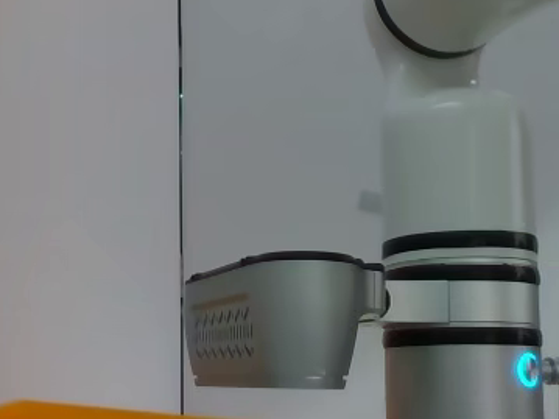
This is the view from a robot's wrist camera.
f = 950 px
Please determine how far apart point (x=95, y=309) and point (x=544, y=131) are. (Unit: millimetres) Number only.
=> 434
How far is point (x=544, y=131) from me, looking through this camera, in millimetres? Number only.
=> 884
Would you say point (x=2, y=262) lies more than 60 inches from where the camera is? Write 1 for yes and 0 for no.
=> 0
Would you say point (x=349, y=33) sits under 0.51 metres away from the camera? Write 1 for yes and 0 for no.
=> 0
